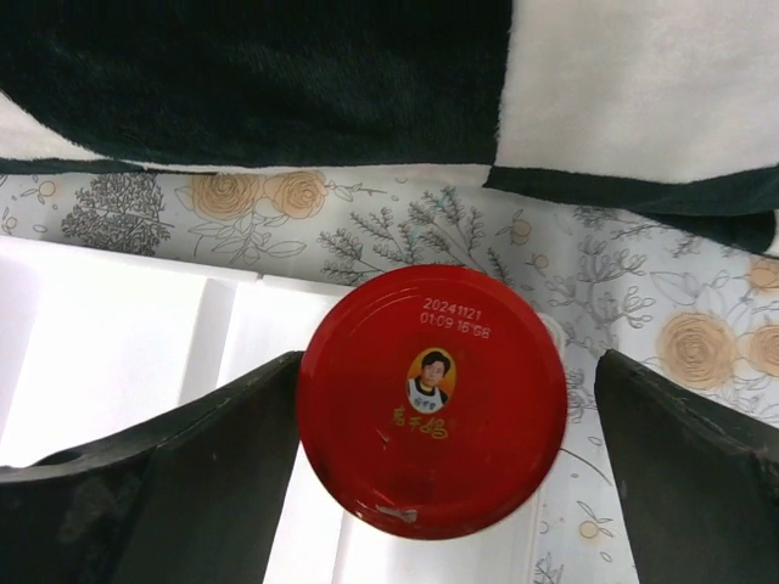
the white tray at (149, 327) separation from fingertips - 8 in
